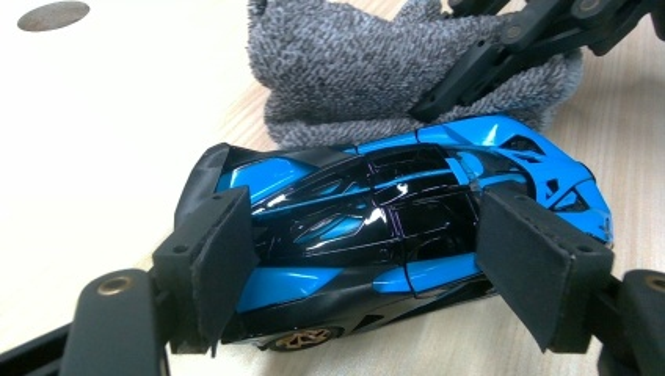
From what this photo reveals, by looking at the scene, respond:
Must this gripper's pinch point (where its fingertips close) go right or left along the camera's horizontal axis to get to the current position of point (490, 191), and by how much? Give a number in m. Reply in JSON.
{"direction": "right", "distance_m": 0.029}

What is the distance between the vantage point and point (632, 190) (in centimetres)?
14.7

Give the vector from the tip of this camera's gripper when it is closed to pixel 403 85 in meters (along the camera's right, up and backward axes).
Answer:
(0.019, 0.048, -0.021)

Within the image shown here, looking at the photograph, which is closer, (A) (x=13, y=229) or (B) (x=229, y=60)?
(A) (x=13, y=229)

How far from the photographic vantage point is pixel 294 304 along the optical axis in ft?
0.270

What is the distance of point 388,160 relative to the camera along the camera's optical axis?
104 millimetres

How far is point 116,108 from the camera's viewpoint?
0.623 ft

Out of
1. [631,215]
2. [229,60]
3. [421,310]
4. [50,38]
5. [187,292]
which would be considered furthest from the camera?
[50,38]

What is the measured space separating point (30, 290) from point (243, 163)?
0.323 ft

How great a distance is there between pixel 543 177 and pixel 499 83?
0.153 ft

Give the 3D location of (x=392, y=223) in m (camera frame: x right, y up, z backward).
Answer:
(0.016, -0.009, -0.090)

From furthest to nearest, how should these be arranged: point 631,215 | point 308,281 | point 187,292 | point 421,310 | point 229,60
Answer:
point 229,60, point 631,215, point 421,310, point 308,281, point 187,292

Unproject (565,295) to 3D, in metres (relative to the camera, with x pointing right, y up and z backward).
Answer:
(0.043, -0.020, -0.062)

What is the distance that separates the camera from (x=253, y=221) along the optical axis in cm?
9.5

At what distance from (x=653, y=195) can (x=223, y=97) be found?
0.213 meters

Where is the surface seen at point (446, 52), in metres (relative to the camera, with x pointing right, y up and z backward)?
(0.044, 0.053, -0.133)

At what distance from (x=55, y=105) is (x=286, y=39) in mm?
161

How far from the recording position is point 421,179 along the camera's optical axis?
0.316 ft

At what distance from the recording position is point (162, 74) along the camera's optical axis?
20.9 cm

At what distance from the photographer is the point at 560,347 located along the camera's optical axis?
0.065 meters

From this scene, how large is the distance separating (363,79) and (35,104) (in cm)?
19.4

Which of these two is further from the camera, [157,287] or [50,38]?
[50,38]

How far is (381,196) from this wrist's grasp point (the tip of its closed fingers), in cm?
2.1

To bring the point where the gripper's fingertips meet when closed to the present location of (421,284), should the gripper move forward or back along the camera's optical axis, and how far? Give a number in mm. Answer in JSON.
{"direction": "back", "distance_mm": 26}

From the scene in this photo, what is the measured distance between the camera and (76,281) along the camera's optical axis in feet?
0.420

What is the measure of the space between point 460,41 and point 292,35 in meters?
0.066

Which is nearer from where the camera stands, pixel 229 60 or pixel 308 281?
pixel 308 281
